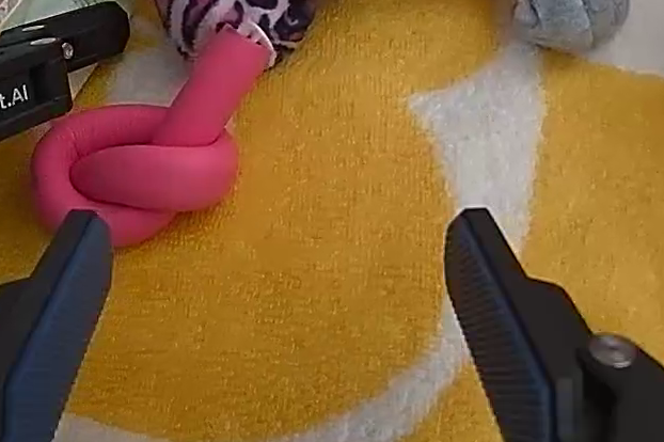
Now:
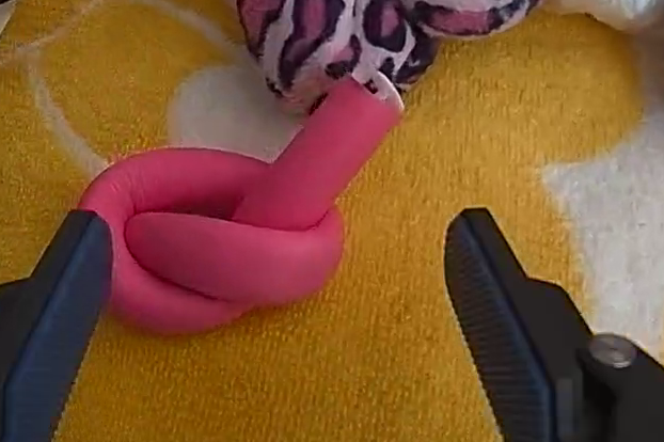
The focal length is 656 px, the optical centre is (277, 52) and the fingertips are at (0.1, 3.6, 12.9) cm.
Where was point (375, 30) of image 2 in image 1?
out of view
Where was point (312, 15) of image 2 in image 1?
out of view
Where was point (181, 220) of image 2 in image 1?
[107, 153]
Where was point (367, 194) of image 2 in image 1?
[261, 129]
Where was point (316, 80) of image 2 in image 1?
[208, 37]
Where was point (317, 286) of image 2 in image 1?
[218, 199]
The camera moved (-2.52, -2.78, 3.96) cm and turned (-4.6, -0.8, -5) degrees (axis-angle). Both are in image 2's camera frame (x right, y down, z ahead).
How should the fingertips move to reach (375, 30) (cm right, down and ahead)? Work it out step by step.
Same point in image 1: out of view, so can't triangulate
Depth: about 14.8 cm
Right of the camera = (x - centre x) * depth / focal length = (375 - 277) * 14.8 / 656 = 2.2 cm
Down from the camera = (y - centre y) * depth / focal length = (30 - 52) * 14.8 / 656 = -0.5 cm
Offset = (right, down, depth) - fingertips = (2.2, -0.5, 14.8) - (0.1, 3.6, 12.9) = (2.1, -4.1, 1.9) cm
Would the fingertips close on that exact spot? no
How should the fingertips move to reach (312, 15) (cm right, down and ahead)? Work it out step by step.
Same point in image 1: out of view, so can't triangulate
Depth: about 14.9 cm
Right of the camera = (x - centre x) * depth / focal length = (312 - 277) * 14.9 / 656 = 0.8 cm
Down from the camera = (y - centre y) * depth / focal length = (15 - 52) * 14.9 / 656 = -0.8 cm
Offset = (right, down, depth) - fingertips = (0.8, -0.8, 14.9) - (0.1, 3.6, 12.9) = (0.7, -4.4, 2.0) cm
Would the fingertips close on that exact spot? no
